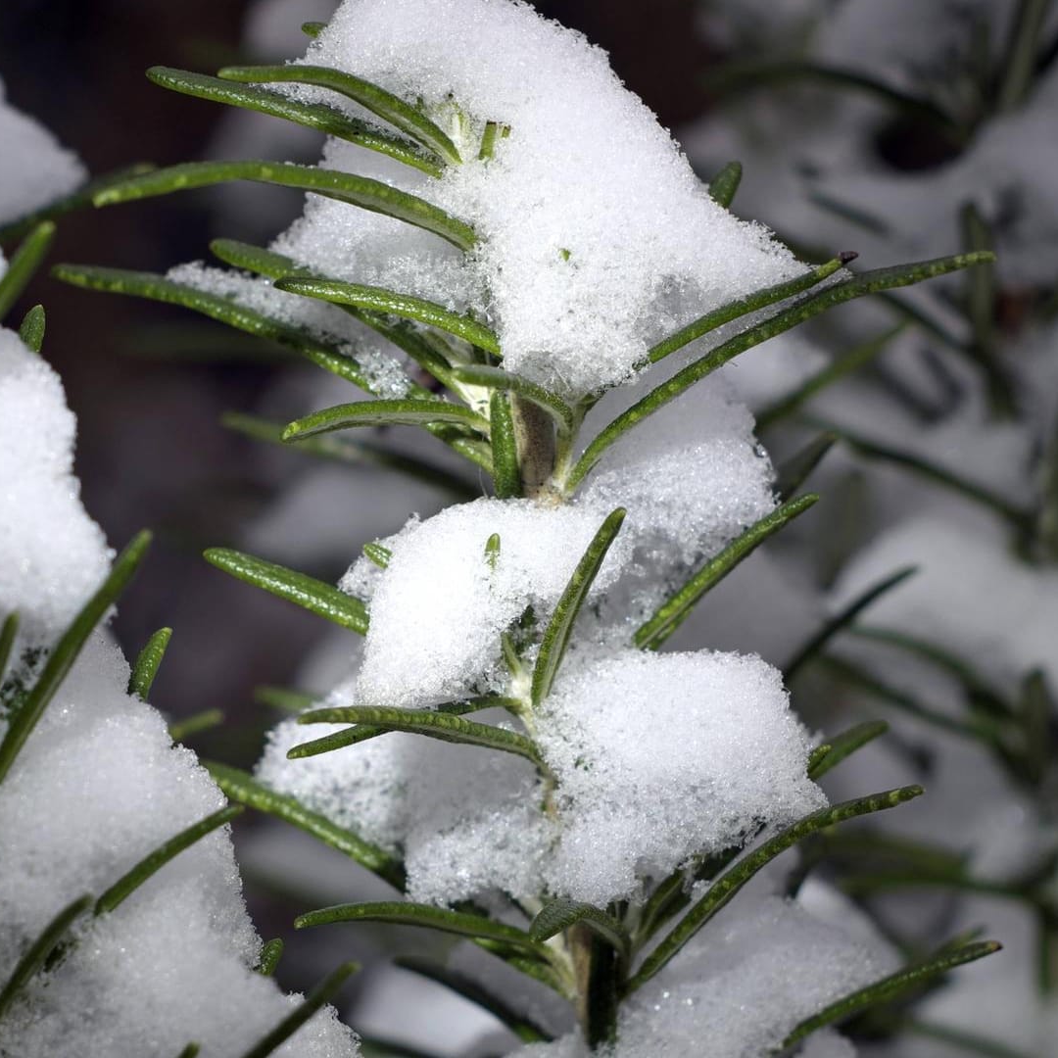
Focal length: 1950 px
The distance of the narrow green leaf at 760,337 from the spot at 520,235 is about 1.4 cm.
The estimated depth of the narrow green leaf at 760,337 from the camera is 10.4 cm.
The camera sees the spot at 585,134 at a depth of 10.7 cm.
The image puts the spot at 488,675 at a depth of 10.8 cm.
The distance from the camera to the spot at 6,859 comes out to 9.9 cm.
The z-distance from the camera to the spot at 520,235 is 10.5 cm.
